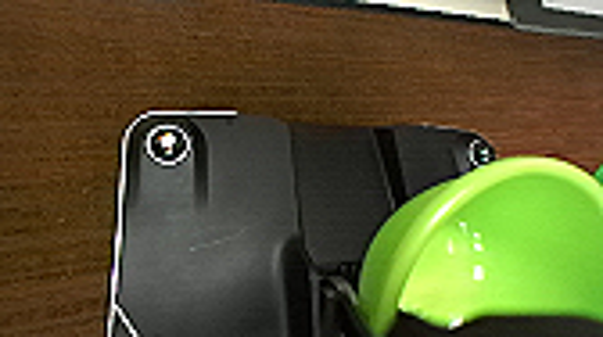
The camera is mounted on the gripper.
How far would I have to move to get from the point at (253, 80) to the small lime-green bowl at pixel (504, 241) in a straight line? Use millimetres. A rough figure will do. Reply in plain English.
Answer: Somewhere around 739 millimeters.
Find the distance between the small lime-green bowl at pixel (504, 241) and the camera. Use millimetres. A rough figure will do. Reply in plain English.
Answer: Somewhere near 143 millimeters.
Tell me how far into the scene the point at (123, 302) sits, measured from the camera. Use millimetres. A rough figure will do. Reply in plain English.
Answer: Roughly 374 millimeters from the viewpoint.
What distance separates the point at (515, 227) from the camera? Use millimetres. A rough figure will do. Reply in plain English.
Answer: It's 139 millimeters away.
Depth of the point at (224, 48) from the viewer? Use millimetres. A rough figure will do. Reply in plain English.
Answer: Around 794 millimeters.
What distance separates the point at (220, 267) from the point at (195, 173)? Use millimetres. A rough figure will do. Reply in plain English.
Answer: About 128 millimeters apart.
